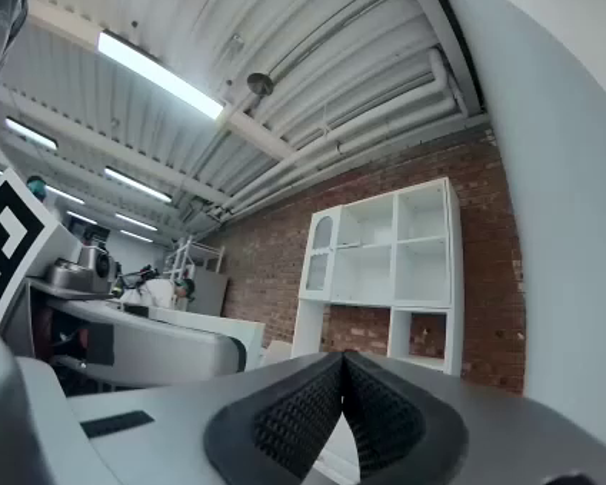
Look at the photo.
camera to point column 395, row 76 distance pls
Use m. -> 1.308 m
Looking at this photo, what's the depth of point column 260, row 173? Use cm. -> 294.8 cm
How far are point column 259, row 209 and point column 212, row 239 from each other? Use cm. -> 184.6 cm
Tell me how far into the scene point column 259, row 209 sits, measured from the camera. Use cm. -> 321.1 cm
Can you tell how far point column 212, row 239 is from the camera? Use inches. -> 177.2 in
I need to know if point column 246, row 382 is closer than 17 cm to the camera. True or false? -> true
